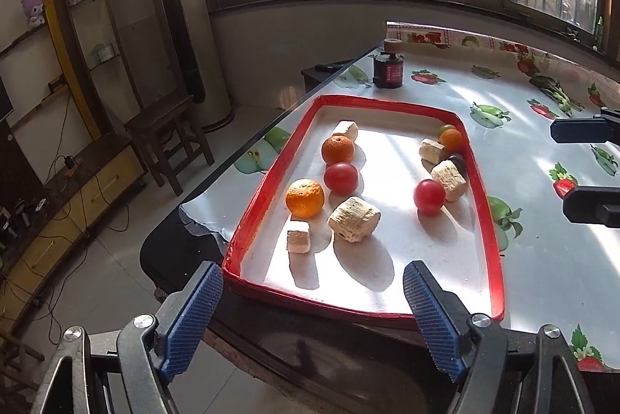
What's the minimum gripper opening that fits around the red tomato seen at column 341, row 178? 1.3 inches
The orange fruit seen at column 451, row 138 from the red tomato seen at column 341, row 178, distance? 5.9 inches
